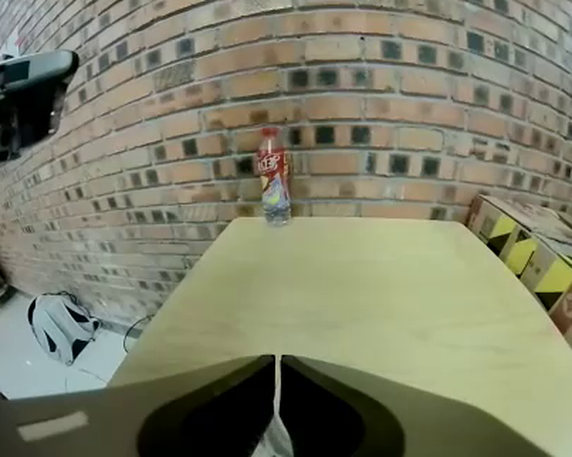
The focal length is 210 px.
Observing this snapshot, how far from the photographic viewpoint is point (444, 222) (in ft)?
1.39

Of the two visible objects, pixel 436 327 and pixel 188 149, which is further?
pixel 188 149

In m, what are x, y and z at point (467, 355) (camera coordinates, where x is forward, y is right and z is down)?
(0.154, 0.186, 0.122)

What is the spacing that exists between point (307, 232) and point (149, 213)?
448 millimetres

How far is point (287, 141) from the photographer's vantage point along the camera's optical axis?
0.42 meters

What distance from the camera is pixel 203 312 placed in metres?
0.24

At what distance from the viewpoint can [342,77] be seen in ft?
1.15

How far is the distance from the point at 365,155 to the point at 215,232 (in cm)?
39.8

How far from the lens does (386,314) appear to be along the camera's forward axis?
0.22 metres

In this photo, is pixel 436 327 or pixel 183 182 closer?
pixel 436 327

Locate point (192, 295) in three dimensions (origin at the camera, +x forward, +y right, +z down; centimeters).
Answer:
(26.7, -12.9, 9.0)

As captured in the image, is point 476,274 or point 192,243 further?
point 192,243

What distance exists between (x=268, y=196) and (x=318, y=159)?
12.6cm

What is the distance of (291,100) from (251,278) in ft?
1.09

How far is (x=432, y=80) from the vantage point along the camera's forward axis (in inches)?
12.57

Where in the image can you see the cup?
(271,456)

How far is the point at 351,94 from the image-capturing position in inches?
14.26

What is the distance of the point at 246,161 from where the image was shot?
44.9cm
